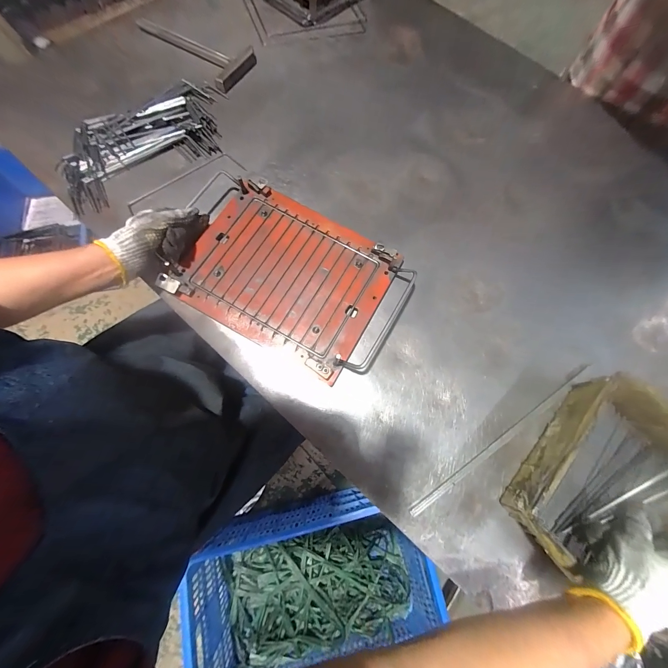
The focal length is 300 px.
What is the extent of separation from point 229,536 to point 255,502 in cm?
20.3

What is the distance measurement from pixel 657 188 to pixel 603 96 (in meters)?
0.261

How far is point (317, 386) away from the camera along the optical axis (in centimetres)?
44.5

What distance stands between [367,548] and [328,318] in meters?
0.865

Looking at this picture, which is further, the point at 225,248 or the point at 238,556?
the point at 238,556

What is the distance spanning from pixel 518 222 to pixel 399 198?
0.216m

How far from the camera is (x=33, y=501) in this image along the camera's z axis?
0.582ft

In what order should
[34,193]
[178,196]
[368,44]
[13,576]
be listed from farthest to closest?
1. [34,193]
2. [368,44]
3. [178,196]
4. [13,576]

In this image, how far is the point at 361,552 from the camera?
93.7 cm

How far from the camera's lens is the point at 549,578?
37.7 centimetres

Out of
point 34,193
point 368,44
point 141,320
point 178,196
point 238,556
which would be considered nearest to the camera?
point 178,196

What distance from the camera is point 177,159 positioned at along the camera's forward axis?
546 millimetres

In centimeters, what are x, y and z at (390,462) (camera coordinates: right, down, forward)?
(7.9, 18.0, 41.9)

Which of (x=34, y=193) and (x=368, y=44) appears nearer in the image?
(x=368, y=44)

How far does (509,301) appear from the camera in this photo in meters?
0.494

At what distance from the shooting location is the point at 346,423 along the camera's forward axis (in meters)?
0.428

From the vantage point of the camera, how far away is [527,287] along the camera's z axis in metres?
0.501

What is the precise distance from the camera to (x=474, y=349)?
465mm

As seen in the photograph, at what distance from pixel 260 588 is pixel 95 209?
1.039 meters

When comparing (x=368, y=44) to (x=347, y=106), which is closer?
(x=347, y=106)

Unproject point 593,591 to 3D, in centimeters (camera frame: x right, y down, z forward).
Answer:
(23.2, 23.0, 26.8)

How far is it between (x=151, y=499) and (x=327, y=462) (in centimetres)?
87.9

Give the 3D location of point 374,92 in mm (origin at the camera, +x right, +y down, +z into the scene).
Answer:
(84, -503, 624)
